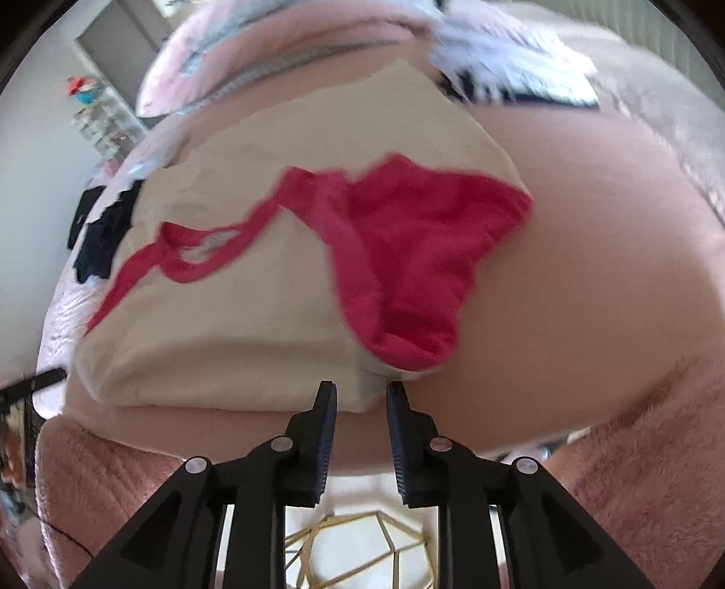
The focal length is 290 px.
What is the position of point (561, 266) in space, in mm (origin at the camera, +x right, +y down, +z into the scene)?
(125, -20, 148)

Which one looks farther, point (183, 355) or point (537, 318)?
point (183, 355)

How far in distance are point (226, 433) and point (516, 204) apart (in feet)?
0.814

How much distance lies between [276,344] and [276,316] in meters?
0.019

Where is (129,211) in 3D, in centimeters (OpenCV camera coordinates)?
(-42.2, -16.1, 37.5)

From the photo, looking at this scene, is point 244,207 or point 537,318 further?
point 244,207

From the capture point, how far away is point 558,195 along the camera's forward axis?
0.173m

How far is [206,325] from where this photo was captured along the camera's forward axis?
0.645 feet

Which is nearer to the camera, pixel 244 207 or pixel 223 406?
pixel 223 406

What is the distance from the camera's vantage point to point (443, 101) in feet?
0.849

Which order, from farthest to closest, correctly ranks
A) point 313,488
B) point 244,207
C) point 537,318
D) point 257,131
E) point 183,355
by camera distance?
point 257,131 > point 244,207 > point 183,355 > point 537,318 > point 313,488

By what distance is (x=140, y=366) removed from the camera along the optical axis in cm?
20.2

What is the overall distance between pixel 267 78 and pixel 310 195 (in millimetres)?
702

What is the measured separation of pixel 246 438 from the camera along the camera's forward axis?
0.154 m

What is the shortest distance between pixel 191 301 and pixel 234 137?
28.6 centimetres

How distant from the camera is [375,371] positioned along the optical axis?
14.1cm

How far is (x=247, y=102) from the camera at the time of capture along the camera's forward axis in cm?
52.0

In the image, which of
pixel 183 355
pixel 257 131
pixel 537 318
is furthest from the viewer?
pixel 257 131

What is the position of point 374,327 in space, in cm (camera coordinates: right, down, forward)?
(0.6, 1.5, 13.2)

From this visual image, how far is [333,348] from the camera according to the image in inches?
6.17

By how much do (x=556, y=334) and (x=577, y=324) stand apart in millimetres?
17

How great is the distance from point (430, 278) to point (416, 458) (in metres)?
0.100

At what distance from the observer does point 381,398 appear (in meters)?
0.144
